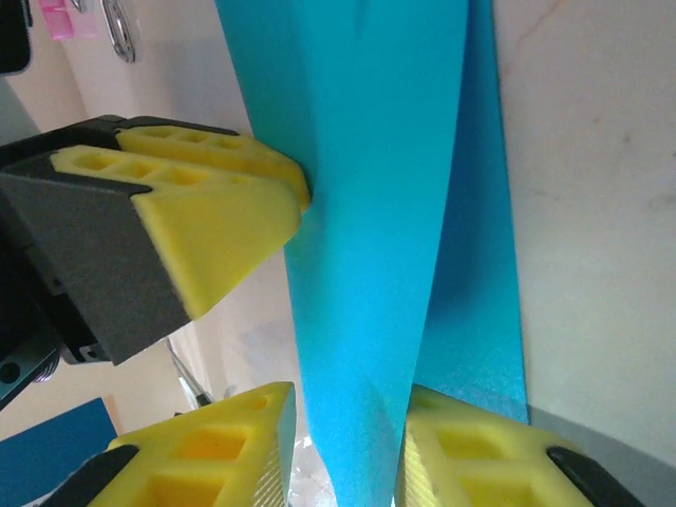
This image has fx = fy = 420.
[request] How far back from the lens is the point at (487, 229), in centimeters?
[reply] I'd say 7.8 centimeters.
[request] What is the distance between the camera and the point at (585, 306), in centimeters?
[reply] I'd estimate 6.7 centimeters.
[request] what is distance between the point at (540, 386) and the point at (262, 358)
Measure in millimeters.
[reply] About 187 millimeters.
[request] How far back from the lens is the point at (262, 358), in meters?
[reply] Somewhere near 0.243 meters.
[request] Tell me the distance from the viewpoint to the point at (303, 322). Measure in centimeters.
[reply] Roughly 16.3 centimeters from the viewpoint.
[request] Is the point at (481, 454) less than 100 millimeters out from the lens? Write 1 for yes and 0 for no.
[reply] 1
